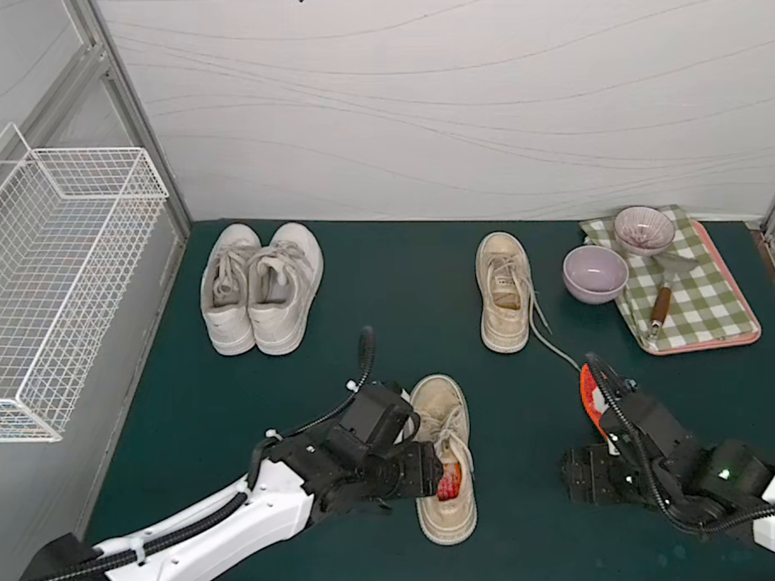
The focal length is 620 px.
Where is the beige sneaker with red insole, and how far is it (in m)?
(502, 259), 1.079 m
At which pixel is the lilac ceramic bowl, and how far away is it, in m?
(593, 274), 1.125 m
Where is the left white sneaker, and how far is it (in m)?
(225, 292), 1.040 m
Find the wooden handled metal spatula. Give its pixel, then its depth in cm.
(673, 268), 113.6 cm
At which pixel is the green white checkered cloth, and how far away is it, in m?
(691, 309), 1.102 m
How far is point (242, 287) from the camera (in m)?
1.033
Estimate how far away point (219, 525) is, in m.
0.501
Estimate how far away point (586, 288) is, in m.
1.070
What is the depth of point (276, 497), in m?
0.552
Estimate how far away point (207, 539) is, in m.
0.491
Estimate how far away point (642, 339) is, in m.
1.039
